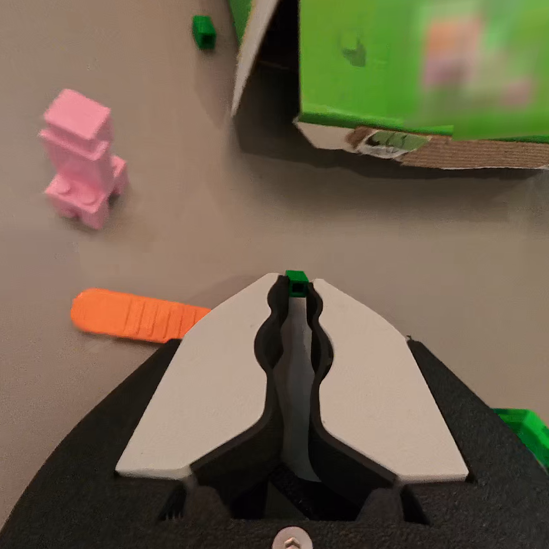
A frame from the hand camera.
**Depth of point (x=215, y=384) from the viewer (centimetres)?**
8.0 centimetres

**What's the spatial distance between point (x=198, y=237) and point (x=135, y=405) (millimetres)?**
86 millimetres

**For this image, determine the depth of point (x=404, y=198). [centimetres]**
19.5 centimetres

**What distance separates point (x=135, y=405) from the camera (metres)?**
0.075 metres

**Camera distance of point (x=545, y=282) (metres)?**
0.211 metres

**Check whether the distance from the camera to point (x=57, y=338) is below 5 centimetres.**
no

